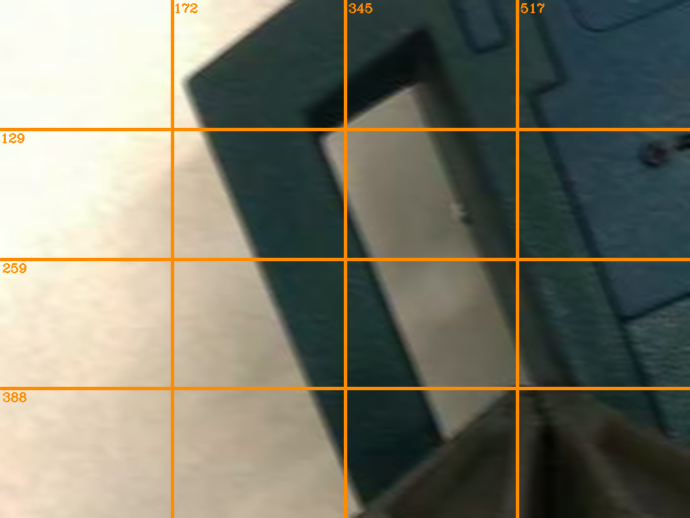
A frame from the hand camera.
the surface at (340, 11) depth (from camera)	13.4 centimeters
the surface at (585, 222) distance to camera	13.2 centimeters
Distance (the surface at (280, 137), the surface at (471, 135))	2.8 centimeters
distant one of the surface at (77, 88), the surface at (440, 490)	the surface at (77, 88)
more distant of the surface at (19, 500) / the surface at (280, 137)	the surface at (19, 500)
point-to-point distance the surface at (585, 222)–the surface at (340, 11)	4.8 centimeters
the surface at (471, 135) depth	13.4 centimeters
